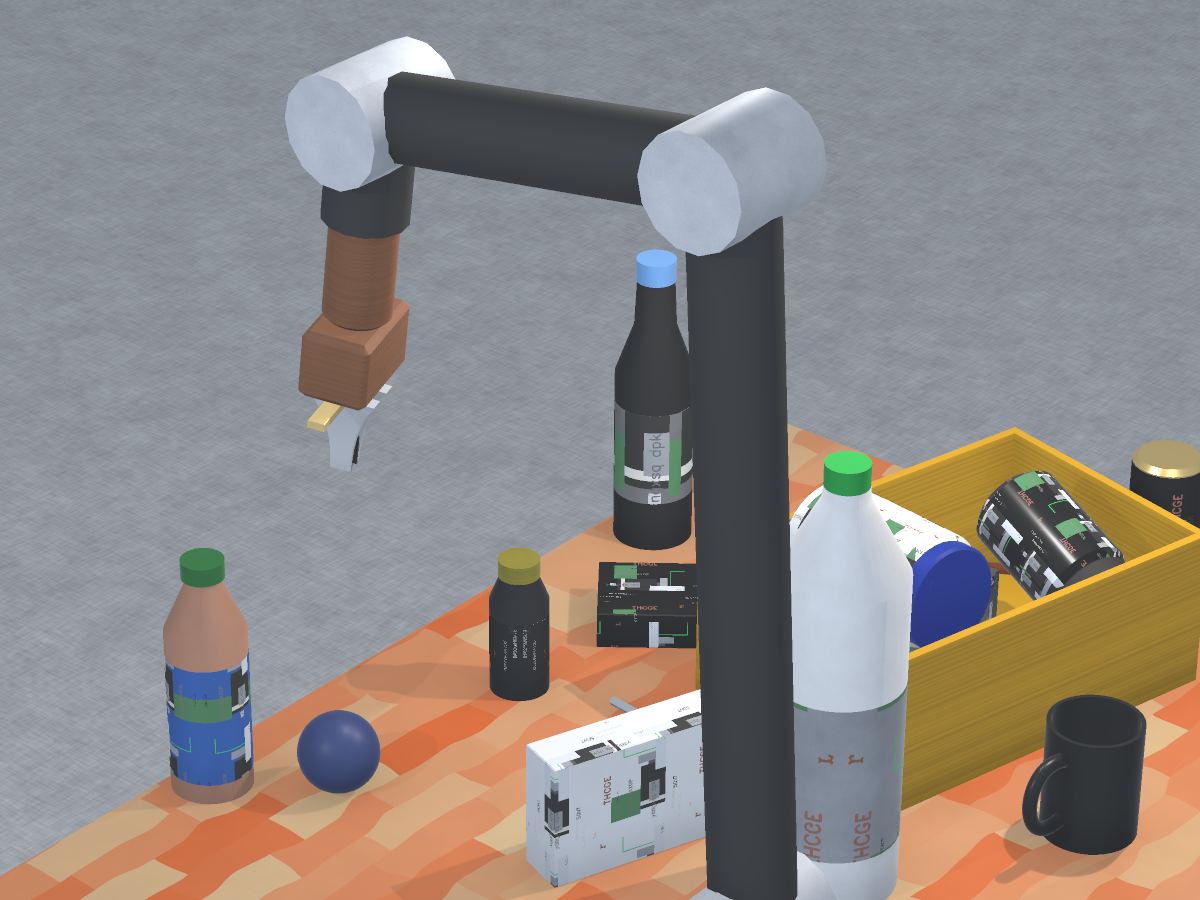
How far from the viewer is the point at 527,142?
7.126 feet

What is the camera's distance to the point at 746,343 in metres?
2.13

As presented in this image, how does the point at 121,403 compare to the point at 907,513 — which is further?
the point at 121,403

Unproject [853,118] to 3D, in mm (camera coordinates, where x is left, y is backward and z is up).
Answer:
(-352, -5334, 460)

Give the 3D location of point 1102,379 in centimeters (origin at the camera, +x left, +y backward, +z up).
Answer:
(-60.7, -464.6, 8.5)

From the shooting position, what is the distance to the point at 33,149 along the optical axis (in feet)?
17.13

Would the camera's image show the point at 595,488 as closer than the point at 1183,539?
No

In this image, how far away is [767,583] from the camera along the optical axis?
7.213ft

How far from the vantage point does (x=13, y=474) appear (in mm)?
4417

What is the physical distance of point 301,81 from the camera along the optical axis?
225.7 cm

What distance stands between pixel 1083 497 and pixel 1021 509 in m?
0.09

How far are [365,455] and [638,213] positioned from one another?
29.31 inches

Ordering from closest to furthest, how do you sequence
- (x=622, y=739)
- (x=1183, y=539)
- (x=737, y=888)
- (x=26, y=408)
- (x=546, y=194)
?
(x=737, y=888)
(x=622, y=739)
(x=1183, y=539)
(x=26, y=408)
(x=546, y=194)

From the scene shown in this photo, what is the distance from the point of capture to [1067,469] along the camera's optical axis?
9.176 feet

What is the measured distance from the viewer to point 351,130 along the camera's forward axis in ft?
7.37

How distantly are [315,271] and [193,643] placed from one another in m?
2.37

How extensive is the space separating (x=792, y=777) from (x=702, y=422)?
24.3 cm
